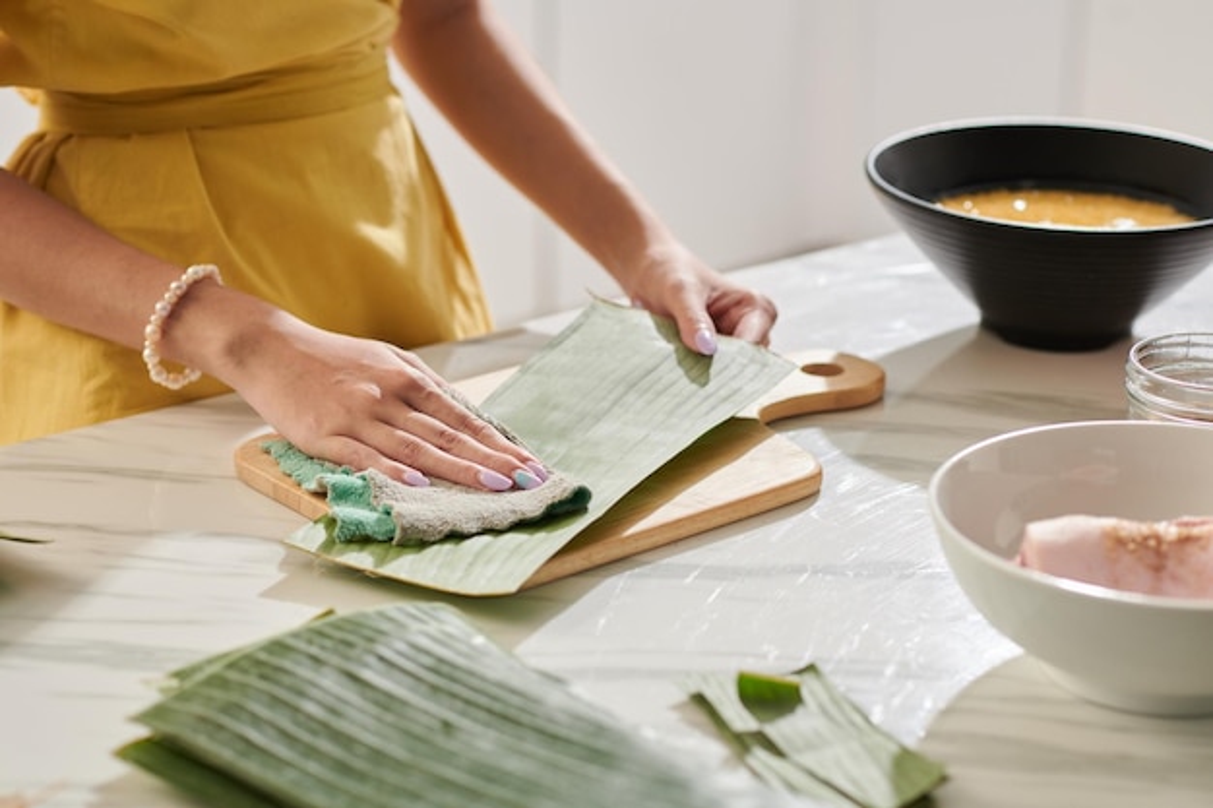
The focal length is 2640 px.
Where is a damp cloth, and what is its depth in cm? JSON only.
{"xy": [421, 504], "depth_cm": 127.0}
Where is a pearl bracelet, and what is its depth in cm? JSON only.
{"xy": [159, 328], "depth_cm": 141.6}
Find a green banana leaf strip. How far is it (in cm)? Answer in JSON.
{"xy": [586, 436], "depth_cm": 136.8}
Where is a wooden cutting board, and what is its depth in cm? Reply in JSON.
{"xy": [688, 479], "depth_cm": 133.7}
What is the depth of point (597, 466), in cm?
133.4
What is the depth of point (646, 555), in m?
1.279
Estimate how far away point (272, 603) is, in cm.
122.4
